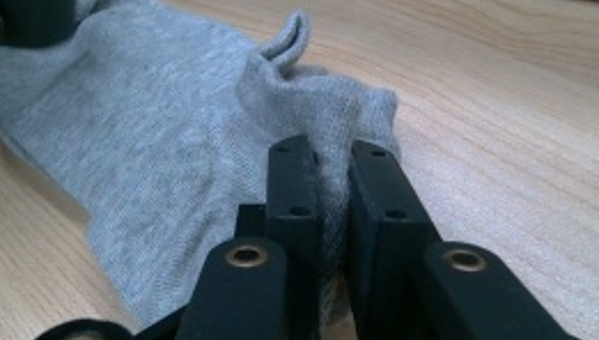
checking depth order, point (97, 207) or point (402, 10) nearer the camera?
Answer:
point (97, 207)
Tell me the distance from the viewpoint to point (12, 214). Answer in cm. Round it. Leave out the unit.
Answer:
16
Find the distance between point (519, 70) and point (402, 10). Answer in cm. Round it. Leave out the unit.
Answer:
5
